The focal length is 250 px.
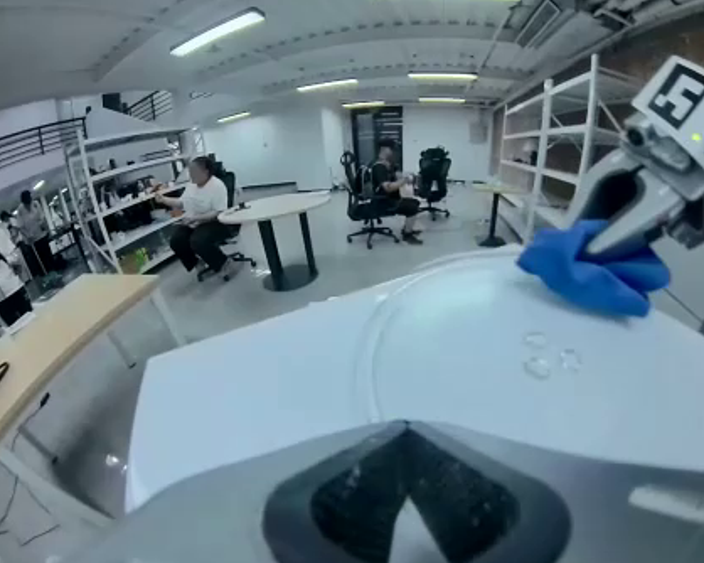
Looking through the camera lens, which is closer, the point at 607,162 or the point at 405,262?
the point at 607,162

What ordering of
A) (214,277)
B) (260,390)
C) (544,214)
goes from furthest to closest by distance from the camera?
(214,277), (544,214), (260,390)

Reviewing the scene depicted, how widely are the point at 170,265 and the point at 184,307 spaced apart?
4.646 feet

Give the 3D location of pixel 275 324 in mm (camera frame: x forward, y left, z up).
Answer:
(201, 62, -34)

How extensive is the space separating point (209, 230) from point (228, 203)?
0.33m

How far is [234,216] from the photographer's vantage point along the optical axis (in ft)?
6.30

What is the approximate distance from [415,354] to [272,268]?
221.8 centimetres

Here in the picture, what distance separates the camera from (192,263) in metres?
2.63

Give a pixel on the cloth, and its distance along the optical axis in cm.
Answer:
[588,277], 14.9 cm

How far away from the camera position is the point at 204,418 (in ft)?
0.44

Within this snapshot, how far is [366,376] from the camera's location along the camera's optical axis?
0.15 m

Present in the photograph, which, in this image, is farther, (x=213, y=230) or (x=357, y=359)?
(x=213, y=230)

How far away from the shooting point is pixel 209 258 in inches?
95.40

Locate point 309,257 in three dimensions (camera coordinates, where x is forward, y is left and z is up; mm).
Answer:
(2432, 411, 234)

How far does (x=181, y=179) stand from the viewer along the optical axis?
10.715ft

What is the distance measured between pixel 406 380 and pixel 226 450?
0.11m

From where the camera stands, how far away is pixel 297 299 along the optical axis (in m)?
2.20

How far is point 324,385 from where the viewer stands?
146 millimetres
